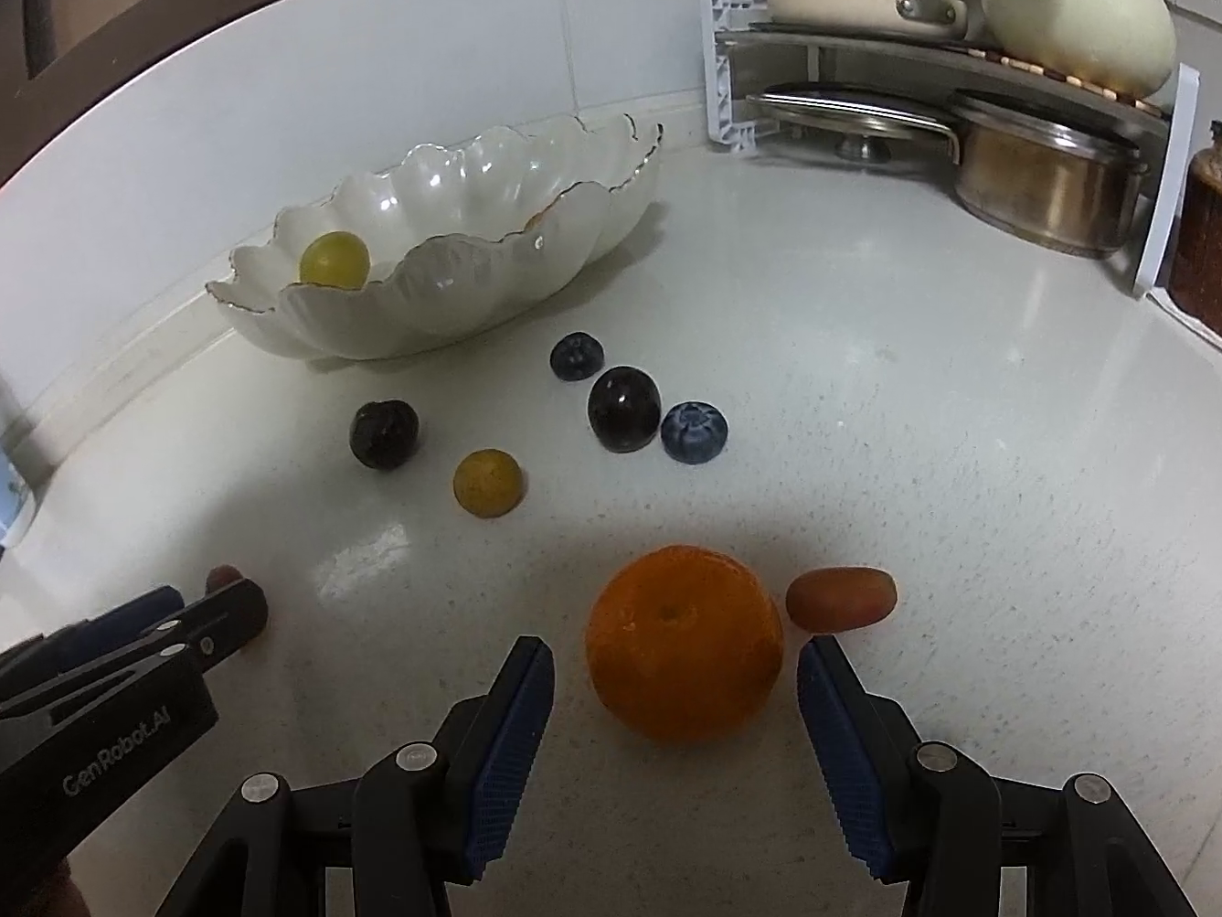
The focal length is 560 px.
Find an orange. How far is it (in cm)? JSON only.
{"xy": [685, 636], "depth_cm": 11.3}
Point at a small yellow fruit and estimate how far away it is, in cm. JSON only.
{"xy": [486, 480], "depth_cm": 17.4}
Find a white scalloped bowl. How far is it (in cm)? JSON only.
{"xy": [462, 273], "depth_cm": 20.1}
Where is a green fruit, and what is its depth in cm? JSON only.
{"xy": [334, 261], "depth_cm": 27.7}
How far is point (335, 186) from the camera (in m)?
0.346
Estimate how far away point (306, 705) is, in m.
0.138
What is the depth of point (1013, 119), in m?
0.261
